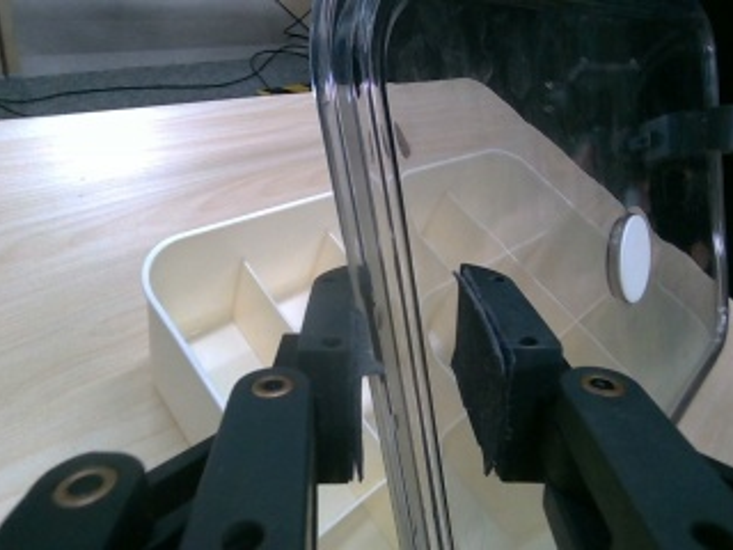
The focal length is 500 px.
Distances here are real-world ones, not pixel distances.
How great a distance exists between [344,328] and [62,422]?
20.2 cm

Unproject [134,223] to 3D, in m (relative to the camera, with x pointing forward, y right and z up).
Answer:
(0.307, -0.144, 0.032)

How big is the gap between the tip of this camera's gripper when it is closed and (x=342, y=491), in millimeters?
142

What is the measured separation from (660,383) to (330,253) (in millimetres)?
185

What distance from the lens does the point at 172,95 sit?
150.2cm

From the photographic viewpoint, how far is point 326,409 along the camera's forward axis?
7.8 cm

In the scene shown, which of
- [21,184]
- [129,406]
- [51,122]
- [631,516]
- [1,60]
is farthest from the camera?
[1,60]

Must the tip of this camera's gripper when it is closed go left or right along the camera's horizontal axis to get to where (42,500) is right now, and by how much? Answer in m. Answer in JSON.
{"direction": "left", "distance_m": 0.044}

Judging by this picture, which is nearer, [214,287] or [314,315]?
[314,315]

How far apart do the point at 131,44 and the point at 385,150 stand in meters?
1.797

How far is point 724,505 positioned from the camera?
48 mm

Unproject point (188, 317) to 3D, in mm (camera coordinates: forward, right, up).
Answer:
(258, -93, -22)

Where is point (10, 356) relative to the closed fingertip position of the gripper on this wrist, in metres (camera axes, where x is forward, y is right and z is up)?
(0.119, -0.177, -0.031)

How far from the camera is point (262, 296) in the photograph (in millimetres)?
251

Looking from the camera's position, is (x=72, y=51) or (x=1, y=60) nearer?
(x=1, y=60)

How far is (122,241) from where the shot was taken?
0.295 metres

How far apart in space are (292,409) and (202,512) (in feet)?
0.061

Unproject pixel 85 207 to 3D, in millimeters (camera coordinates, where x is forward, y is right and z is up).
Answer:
(302, -172, 41)

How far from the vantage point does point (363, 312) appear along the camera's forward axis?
0.286 feet

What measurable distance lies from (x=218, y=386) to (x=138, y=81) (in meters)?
1.512

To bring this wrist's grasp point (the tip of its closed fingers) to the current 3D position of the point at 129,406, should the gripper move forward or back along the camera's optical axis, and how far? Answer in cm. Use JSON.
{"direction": "forward", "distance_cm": 12.4}

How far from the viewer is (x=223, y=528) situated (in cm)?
4.9

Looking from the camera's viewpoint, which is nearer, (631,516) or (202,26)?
(631,516)

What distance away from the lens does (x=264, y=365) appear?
27.3 centimetres

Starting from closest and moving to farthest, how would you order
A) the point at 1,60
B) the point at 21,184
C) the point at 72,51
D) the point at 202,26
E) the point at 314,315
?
the point at 314,315 < the point at 21,184 < the point at 1,60 < the point at 72,51 < the point at 202,26

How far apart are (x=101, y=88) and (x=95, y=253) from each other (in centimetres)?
136.9

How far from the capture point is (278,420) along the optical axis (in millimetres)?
64
